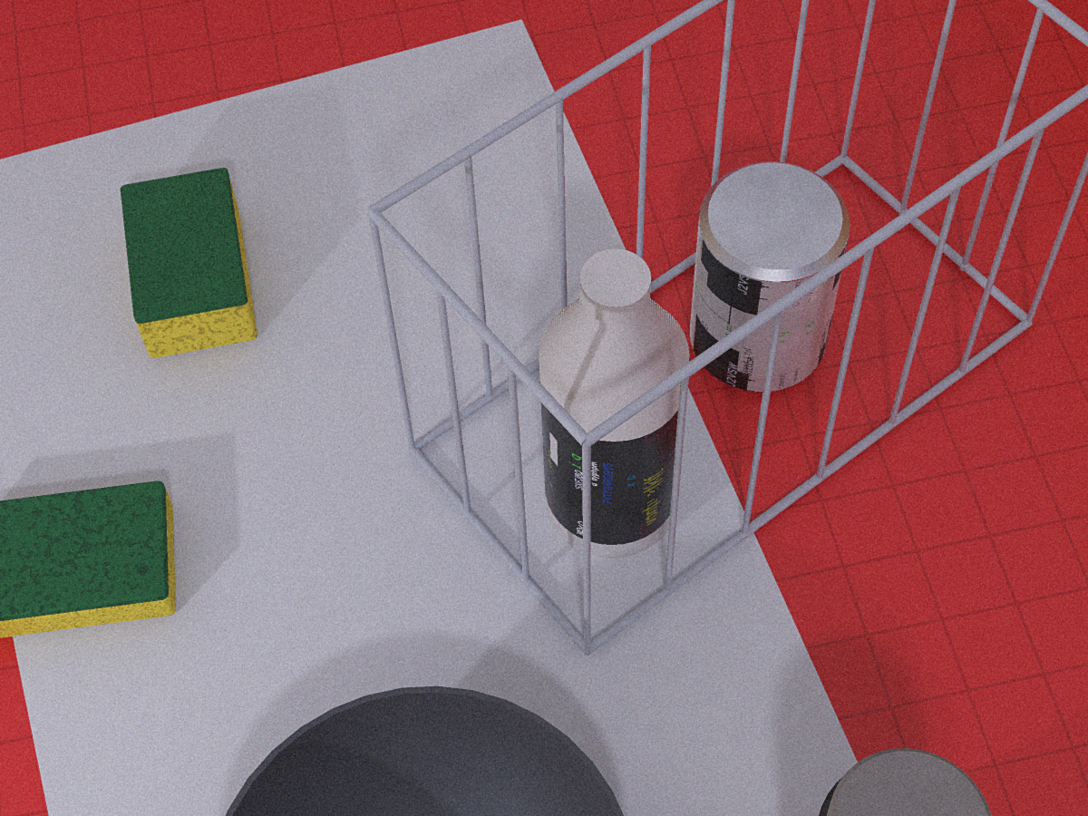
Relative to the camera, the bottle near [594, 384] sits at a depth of 0.789 m.
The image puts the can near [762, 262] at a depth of 0.872 m.
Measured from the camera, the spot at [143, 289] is 0.957 m away.
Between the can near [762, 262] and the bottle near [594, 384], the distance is 0.132 m.
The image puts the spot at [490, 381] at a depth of 0.946 m.
